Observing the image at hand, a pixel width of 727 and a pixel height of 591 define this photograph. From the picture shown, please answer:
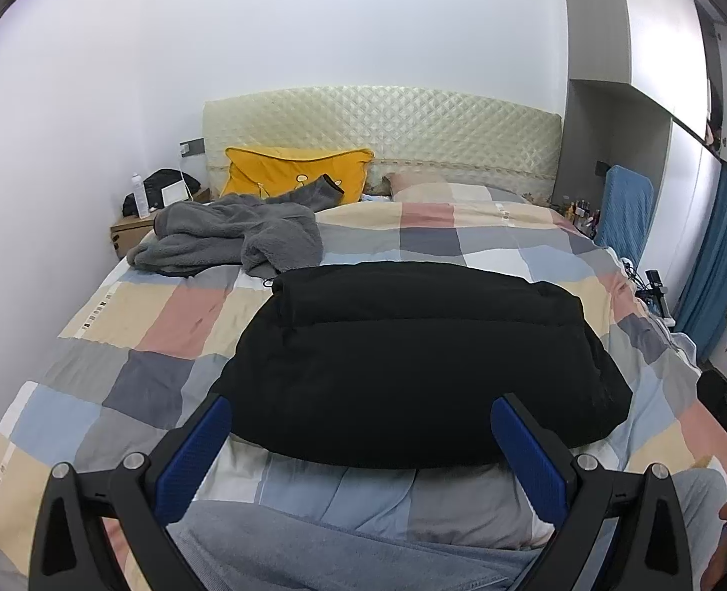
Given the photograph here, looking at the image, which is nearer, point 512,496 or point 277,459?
point 512,496

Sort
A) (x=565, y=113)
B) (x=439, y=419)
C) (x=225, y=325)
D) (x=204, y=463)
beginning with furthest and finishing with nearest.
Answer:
(x=565, y=113), (x=225, y=325), (x=439, y=419), (x=204, y=463)

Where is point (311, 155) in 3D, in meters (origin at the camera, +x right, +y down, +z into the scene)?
(-0.215, -0.591, 1.195)

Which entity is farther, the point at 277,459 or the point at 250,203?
the point at 250,203

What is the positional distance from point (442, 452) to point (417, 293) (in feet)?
0.615

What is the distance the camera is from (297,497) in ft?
1.002

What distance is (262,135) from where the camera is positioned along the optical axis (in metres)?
1.211

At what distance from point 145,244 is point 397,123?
3.601 feet

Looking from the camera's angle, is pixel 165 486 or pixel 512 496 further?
pixel 512 496

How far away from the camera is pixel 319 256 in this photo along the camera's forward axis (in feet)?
2.546

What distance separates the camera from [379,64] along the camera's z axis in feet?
3.641

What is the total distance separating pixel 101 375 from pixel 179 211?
1.959 feet

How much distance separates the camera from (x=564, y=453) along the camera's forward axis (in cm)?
6.6

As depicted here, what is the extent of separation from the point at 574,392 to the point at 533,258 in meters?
0.607

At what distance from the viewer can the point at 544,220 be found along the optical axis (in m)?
1.015

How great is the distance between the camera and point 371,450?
0.280 metres

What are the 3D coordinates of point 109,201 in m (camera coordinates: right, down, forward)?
(-1.249, -0.479, 1.084)

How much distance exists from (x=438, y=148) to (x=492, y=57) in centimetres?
59.2

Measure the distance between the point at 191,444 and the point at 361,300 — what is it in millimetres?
296

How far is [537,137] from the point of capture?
118.1cm

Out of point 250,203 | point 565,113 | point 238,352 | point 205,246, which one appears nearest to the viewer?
point 238,352

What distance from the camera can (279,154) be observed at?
118.2 centimetres

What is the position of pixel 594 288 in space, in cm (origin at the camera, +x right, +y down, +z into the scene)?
(64.4, -2.5, 68.4)
